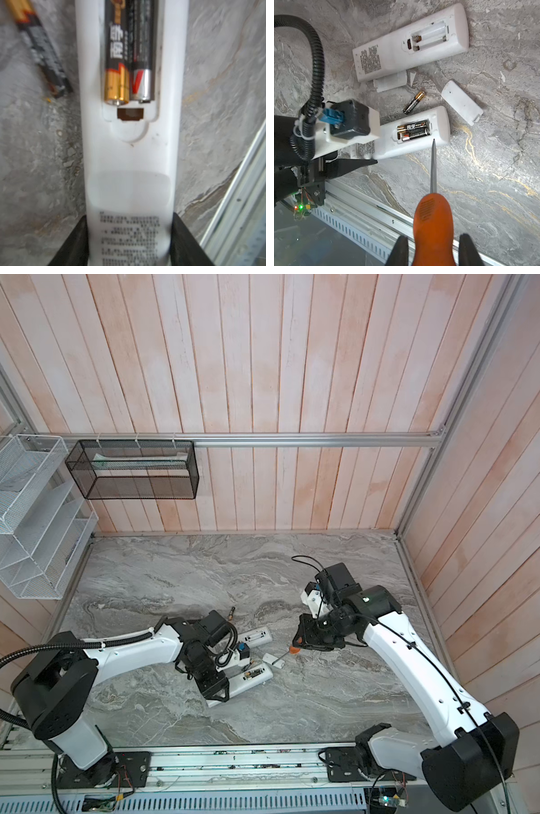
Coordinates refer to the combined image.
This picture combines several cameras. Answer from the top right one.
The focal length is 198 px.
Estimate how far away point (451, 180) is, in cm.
29.4
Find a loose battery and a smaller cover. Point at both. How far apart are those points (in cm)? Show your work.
Loose battery: at (414, 102), depth ~ 28.8 cm
Smaller cover: at (390, 80), depth ~ 29.9 cm
Difference in the image plane ~ 4.9 cm
Depth difference = 29.9 - 28.8 = 1.1 cm
Total distance = sqrt(difference in the image plane**2 + depth difference**2) = sqrt(4.9**2 + 1.1**2) = 5.0 cm
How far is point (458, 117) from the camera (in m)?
0.267
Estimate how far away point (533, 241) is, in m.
0.256
